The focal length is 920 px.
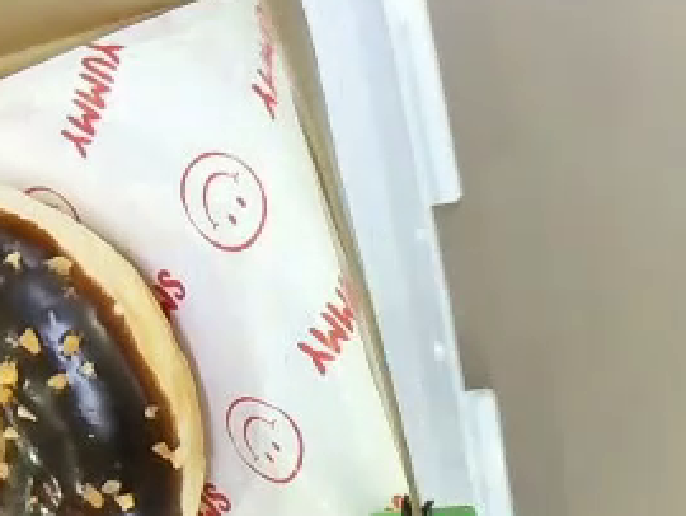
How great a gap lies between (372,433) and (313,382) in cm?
1.3

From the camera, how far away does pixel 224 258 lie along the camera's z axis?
154 millimetres

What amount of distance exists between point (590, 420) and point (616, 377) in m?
0.03

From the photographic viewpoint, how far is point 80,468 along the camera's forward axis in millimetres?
147

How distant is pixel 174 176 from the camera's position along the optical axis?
0.508ft

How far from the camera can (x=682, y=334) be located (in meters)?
0.47

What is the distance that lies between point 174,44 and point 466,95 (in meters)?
0.31

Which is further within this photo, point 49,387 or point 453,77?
point 453,77

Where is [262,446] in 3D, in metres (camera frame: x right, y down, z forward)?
(-0.014, 0.034, 0.162)

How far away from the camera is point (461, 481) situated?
487 millimetres

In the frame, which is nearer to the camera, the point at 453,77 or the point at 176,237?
the point at 176,237

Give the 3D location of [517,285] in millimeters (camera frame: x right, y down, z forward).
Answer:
(89, 14, 466)

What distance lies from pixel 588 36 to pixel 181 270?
0.33 m

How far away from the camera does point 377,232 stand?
0.46 meters

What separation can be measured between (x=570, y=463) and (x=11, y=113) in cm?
40.0

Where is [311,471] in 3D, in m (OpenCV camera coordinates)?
(-0.006, 0.038, 0.160)

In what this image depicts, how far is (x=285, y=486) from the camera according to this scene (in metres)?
0.16

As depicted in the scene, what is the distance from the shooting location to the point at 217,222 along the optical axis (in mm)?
153

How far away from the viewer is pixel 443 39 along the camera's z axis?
43.8 centimetres
